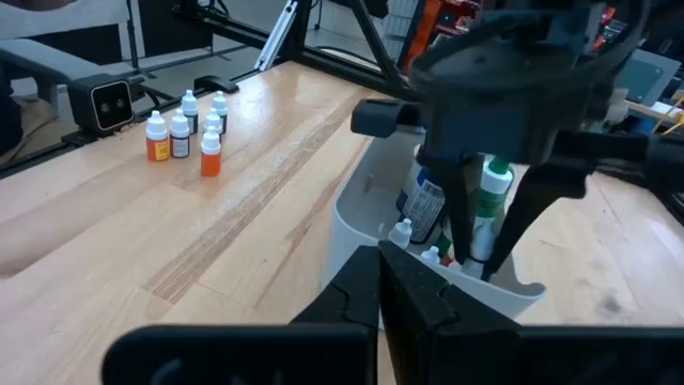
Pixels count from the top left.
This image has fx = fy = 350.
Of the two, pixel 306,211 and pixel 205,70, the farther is pixel 205,70.
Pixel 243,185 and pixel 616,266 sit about 42.3 cm from each other.
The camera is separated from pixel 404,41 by 245.8 cm.
